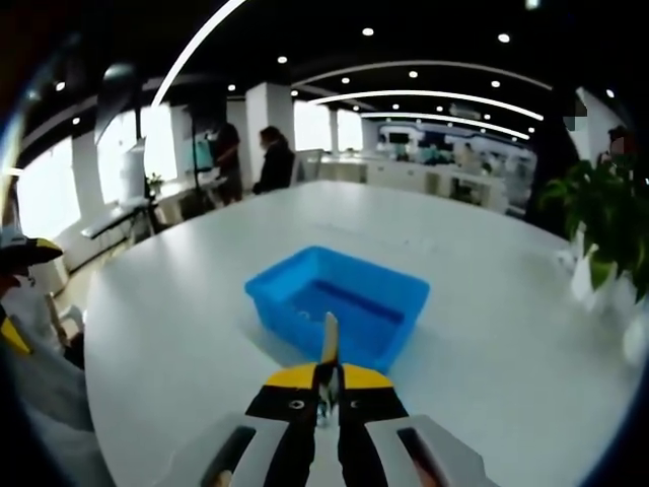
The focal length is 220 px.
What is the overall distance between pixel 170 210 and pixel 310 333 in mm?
3152

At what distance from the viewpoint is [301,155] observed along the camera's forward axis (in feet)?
5.380

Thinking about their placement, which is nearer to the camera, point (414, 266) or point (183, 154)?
point (414, 266)

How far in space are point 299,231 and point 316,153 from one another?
1543mm

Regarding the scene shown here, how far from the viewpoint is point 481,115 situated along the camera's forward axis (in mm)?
2970

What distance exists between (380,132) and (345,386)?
623.5cm

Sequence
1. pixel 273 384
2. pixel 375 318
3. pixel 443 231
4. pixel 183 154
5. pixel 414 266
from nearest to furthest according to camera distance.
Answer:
pixel 273 384
pixel 375 318
pixel 414 266
pixel 443 231
pixel 183 154

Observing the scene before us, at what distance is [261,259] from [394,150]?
512.0 cm

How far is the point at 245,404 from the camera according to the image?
0.497 feet

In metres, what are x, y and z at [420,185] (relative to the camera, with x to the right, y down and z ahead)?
(1.080, -0.844, 2.232)

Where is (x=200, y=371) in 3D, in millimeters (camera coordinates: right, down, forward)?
(-135, 121, 176)

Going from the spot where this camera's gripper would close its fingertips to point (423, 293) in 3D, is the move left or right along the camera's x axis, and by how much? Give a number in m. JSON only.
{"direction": "right", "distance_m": 0.100}

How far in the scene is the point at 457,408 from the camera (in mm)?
133

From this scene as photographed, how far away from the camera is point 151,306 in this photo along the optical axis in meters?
0.258

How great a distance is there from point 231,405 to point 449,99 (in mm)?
5460

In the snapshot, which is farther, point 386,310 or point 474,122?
point 474,122

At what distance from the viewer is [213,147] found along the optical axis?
1.427 m

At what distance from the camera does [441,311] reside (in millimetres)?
249

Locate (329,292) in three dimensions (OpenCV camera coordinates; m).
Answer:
(0.002, 0.048, 0.292)

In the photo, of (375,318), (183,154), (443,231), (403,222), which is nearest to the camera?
(375,318)

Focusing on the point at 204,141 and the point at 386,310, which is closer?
the point at 386,310

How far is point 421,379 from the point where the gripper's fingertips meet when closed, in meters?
0.112

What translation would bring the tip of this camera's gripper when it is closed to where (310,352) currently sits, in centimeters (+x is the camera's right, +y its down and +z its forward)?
(-2.1, 3.4, 7.7)

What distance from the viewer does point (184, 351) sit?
19.6cm

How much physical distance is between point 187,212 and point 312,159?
166.7 centimetres

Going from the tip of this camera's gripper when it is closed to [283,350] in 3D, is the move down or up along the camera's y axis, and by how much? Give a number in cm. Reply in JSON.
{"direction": "down", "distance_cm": 3.7}

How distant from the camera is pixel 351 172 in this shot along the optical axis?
364.5cm
